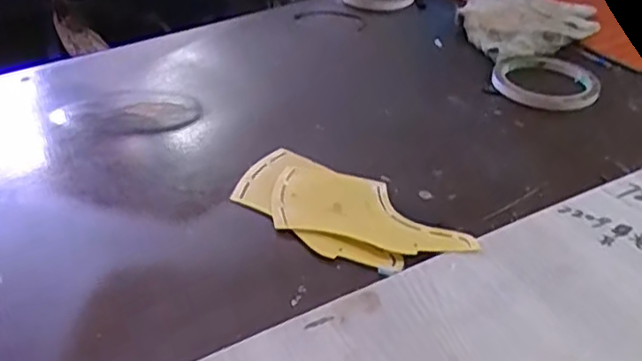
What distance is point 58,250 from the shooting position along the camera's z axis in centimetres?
43.0

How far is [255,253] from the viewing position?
410 mm

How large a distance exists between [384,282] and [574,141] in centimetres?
24.6

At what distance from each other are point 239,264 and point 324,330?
71 mm

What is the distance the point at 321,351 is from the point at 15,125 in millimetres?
563

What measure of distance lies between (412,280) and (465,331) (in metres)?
0.046

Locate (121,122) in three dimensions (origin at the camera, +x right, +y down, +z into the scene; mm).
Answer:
(-163, -47, 546)

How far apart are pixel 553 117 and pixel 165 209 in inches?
13.37

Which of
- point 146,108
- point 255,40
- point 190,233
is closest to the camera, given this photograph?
point 190,233

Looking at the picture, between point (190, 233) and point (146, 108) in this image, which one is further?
point (146, 108)

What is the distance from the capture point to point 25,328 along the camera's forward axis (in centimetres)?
37.5

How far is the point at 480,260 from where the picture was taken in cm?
40.2

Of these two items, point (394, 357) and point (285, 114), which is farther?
point (285, 114)

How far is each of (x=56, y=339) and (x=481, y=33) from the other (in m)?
0.503

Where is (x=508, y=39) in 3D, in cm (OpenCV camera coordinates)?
(18.9, -14.2, 67.3)

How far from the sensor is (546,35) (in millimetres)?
684

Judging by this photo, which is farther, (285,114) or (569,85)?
(285,114)

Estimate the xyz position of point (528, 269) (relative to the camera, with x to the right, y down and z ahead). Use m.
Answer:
(0.122, 0.052, 0.392)

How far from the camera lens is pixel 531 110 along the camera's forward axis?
0.585m

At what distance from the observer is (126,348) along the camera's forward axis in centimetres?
34.4

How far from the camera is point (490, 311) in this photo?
1.202ft

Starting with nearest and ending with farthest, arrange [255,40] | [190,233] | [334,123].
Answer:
[190,233], [255,40], [334,123]

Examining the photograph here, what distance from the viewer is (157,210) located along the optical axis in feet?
1.445
